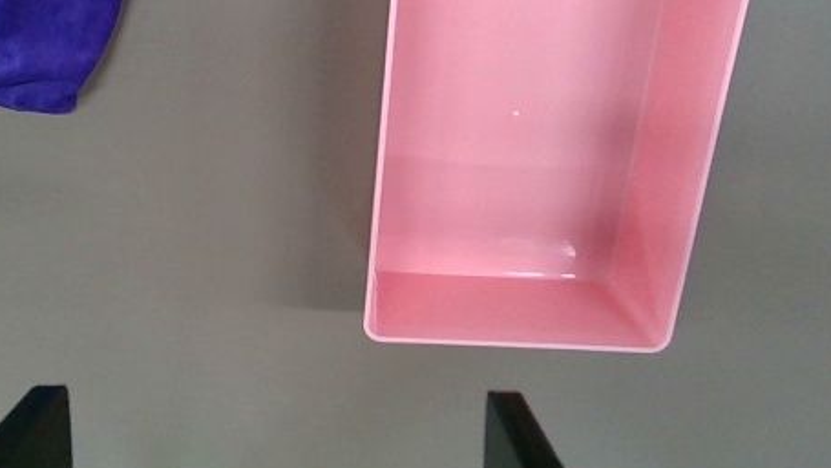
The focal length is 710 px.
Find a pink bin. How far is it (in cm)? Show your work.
Position in the image: (565, 44)
Opposite edges: (383, 118), (712, 145)
Apparent size = sqrt((712 - 383)^2 + (145 - 118)^2) = 330 px
Actual size ≈ 24.7 cm
Distance from the camera = focal length * actual size / apparent size = 710 * 24.7 / 330 = 53.1 cm
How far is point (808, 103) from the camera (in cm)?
59.5
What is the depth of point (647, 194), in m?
0.583
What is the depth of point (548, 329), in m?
0.561
